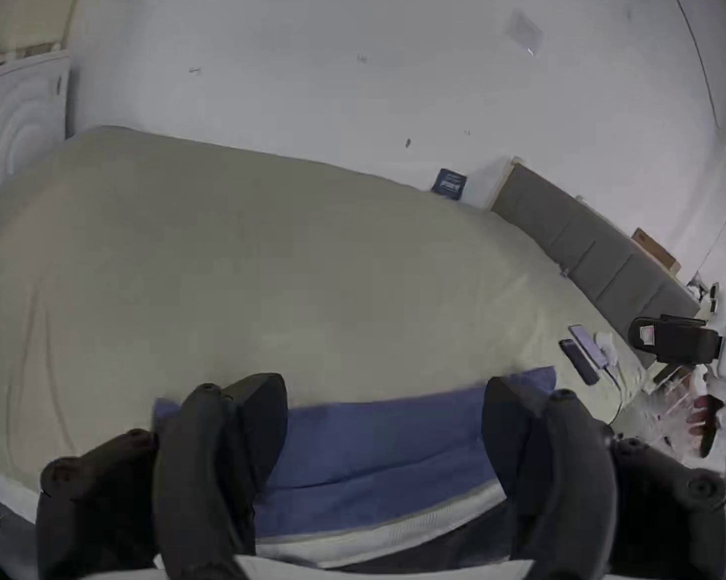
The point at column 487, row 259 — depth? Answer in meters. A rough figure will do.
0.84 m.

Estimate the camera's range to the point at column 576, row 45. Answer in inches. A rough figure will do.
32 in.

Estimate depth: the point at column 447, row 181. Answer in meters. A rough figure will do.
1.33 m.

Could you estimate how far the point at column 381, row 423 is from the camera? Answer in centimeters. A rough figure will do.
34 cm.

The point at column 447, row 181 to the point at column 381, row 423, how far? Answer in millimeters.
1293 mm.

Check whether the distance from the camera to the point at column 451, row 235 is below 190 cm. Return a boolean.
True

